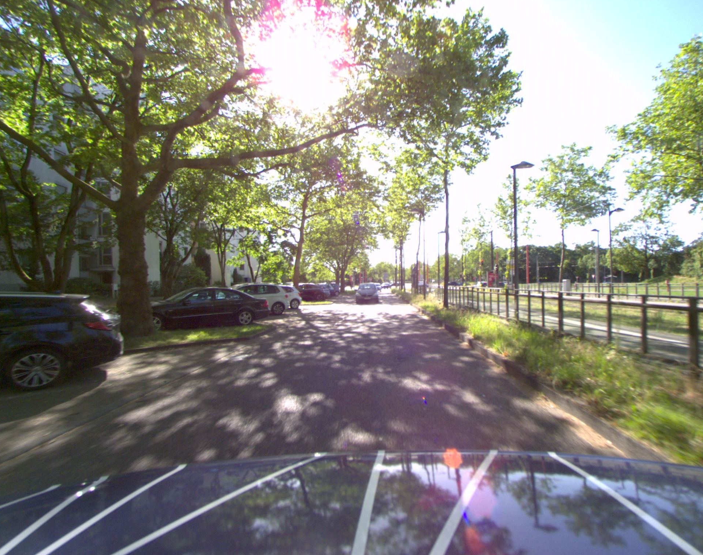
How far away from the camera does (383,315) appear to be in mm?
16247

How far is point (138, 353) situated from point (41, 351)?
283 cm

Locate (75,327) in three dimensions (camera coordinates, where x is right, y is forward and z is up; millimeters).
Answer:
(-4272, 5635, -791)

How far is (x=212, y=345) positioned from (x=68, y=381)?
3558 millimetres

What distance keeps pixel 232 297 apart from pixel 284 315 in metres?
4.25

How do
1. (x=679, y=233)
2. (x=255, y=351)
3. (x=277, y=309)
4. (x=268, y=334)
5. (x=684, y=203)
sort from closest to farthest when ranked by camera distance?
(x=255, y=351) → (x=268, y=334) → (x=277, y=309) → (x=684, y=203) → (x=679, y=233)

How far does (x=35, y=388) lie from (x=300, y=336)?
21.1ft

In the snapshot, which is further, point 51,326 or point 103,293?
point 103,293

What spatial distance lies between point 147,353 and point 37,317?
9.65ft

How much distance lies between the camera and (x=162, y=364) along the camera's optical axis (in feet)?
24.1

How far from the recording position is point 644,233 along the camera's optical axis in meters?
45.8

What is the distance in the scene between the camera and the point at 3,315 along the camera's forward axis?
5.30 m

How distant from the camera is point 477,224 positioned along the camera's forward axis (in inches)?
1845

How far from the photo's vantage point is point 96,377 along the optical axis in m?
6.46

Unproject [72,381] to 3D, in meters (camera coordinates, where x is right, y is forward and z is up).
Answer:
(-4.23, 5.51, -1.60)

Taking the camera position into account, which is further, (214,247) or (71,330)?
(214,247)

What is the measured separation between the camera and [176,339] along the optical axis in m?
9.39

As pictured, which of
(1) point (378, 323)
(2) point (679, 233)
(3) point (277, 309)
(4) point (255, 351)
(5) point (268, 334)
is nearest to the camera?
(4) point (255, 351)

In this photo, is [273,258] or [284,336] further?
[273,258]

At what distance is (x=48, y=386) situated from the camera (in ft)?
17.5

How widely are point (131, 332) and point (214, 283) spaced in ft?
157

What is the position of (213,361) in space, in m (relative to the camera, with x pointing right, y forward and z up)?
(-2.99, 7.63, -1.87)

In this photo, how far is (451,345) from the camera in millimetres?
8246
